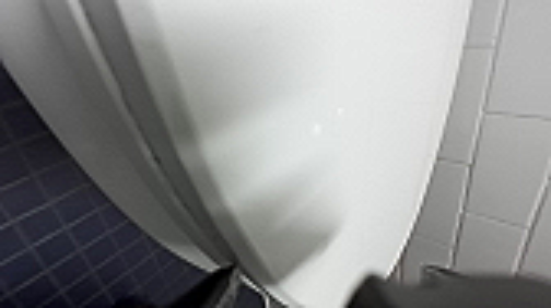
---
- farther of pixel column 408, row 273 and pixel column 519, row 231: pixel column 408, row 273
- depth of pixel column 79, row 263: 21 inches
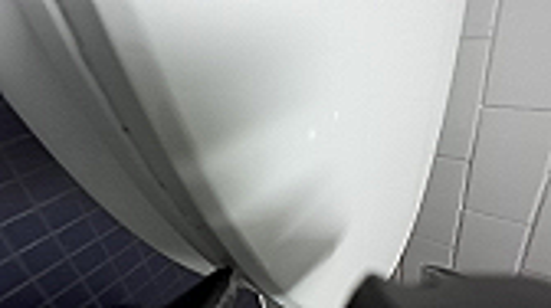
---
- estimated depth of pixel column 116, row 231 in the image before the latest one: 22 inches
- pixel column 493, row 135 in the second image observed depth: 15 inches
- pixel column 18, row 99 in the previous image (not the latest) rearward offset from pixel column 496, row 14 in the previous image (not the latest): 3 inches
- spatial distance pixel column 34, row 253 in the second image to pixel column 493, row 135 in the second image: 27 inches
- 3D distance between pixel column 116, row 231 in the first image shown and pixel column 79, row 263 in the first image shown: 3 inches
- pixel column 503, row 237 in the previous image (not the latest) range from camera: 17 inches
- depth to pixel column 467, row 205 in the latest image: 17 inches
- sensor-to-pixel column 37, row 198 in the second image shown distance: 18 inches
